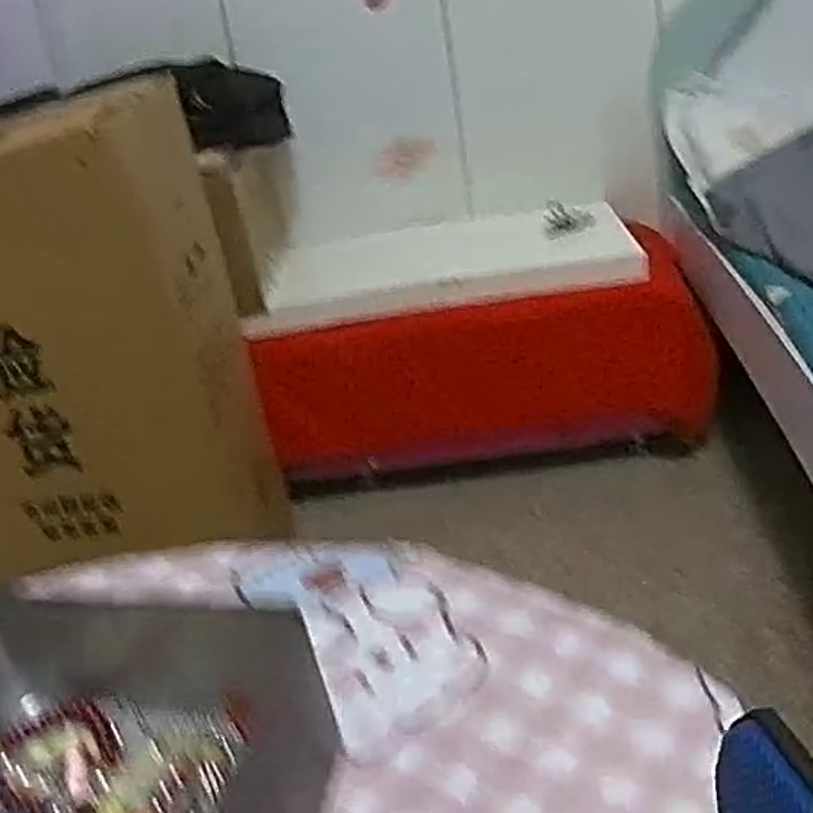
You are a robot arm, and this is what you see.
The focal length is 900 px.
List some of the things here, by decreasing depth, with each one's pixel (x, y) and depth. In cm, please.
red stool: [574, 370]; 147.5 cm
black bag: [225, 107]; 135.0 cm

